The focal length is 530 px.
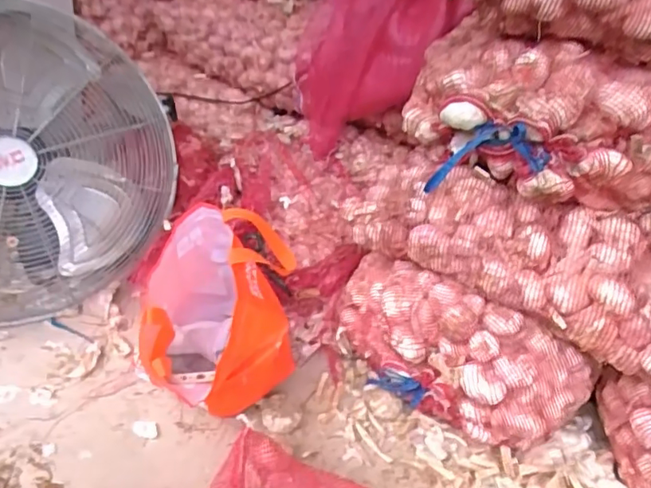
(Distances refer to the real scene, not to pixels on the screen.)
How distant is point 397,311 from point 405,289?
3.5cm

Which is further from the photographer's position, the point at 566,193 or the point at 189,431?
the point at 189,431

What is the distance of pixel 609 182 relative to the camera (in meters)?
0.648

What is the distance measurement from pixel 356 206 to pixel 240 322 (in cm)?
24.4

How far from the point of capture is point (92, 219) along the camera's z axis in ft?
3.084

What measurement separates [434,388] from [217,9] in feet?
3.041

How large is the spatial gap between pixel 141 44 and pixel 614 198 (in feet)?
3.655

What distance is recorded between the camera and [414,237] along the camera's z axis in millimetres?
757

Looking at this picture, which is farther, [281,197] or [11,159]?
[281,197]

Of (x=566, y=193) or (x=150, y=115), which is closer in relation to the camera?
(x=566, y=193)

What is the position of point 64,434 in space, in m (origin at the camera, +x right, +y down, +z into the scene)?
(-0.377, 0.274, 0.775)

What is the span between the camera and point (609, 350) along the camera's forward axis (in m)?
0.674

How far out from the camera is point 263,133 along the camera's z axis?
117.1cm

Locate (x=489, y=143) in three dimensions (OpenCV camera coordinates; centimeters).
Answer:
(22.0, -13.5, 71.3)

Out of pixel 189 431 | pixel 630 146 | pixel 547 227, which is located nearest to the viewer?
pixel 630 146

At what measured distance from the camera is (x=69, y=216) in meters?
0.927

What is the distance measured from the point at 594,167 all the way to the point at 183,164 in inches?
28.78

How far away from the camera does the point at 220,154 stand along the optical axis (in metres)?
1.121

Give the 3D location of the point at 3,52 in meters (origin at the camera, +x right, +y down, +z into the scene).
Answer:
(-0.521, -0.310, 0.846)

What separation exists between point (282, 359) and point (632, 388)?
1.598 feet

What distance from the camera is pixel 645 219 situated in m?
0.690

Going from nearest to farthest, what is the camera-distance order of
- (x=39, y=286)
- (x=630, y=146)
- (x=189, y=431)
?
(x=630, y=146)
(x=189, y=431)
(x=39, y=286)

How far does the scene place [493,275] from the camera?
2.305 feet
